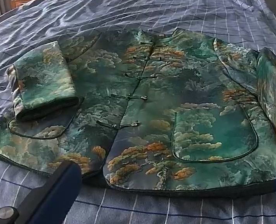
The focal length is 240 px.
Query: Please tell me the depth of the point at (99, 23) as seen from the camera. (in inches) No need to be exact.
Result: 37
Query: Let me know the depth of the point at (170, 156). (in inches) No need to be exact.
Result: 15
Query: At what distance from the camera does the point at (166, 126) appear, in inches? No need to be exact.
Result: 17
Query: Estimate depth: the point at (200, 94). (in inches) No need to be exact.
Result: 20
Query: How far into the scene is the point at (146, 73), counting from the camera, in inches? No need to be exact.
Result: 23
